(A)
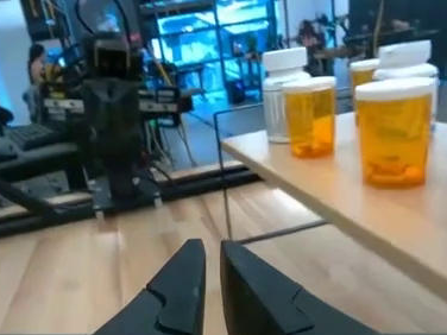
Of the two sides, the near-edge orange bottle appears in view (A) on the right.
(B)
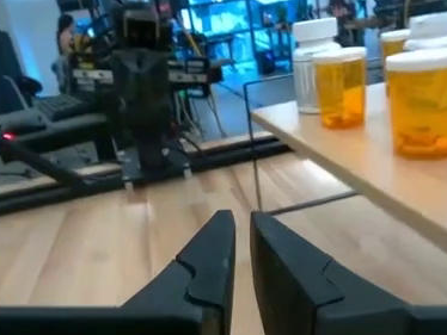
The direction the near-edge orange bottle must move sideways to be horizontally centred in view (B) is left.
